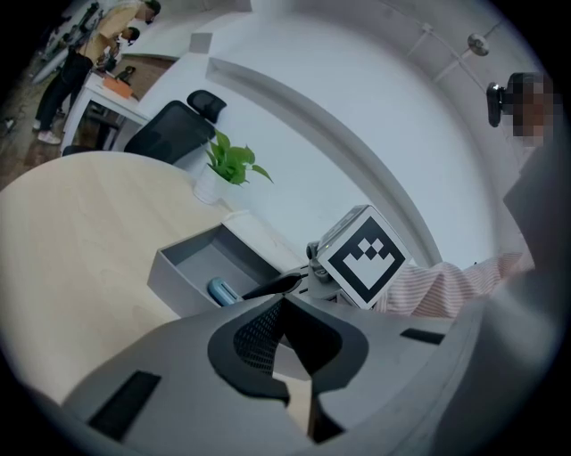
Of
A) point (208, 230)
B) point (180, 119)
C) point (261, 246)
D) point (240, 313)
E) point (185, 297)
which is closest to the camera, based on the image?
point (240, 313)

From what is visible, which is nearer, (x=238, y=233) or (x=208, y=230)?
(x=208, y=230)

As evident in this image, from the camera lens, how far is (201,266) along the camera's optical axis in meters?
0.179

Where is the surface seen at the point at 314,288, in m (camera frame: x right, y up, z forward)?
(0.029, -0.058, 0.118)

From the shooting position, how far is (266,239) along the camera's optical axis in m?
0.295

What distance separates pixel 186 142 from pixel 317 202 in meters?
0.934

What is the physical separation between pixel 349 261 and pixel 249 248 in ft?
0.551

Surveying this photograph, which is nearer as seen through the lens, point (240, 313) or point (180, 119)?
point (240, 313)

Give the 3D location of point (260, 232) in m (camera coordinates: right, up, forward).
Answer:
(-0.051, -0.014, 0.306)

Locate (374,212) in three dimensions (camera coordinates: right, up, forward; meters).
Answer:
(0.073, 0.011, 0.096)

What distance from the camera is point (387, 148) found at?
0.630 metres

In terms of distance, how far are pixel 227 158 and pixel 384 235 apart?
0.402m

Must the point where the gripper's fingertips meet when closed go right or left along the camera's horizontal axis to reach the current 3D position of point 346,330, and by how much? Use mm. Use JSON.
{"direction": "right", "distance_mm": 23}

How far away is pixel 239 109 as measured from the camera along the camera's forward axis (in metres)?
0.788

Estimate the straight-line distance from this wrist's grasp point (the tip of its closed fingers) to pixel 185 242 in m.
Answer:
0.119

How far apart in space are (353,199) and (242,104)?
107.7cm

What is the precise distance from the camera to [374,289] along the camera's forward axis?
0.291 ft

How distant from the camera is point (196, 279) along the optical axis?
15.8 cm

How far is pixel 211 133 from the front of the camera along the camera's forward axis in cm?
73.8

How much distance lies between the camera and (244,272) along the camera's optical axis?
24.6cm

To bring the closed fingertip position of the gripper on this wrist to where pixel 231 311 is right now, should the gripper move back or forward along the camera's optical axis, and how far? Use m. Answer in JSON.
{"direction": "back", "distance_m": 0.035}

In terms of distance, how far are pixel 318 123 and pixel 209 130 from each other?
743 mm

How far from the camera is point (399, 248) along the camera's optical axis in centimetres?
8.9

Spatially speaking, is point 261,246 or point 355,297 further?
point 261,246

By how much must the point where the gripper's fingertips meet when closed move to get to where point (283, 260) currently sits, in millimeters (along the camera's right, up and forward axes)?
(-8, -18, 162)

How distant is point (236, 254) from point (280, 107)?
3.445 feet

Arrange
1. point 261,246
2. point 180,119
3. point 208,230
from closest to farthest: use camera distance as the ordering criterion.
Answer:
point 208,230 < point 261,246 < point 180,119
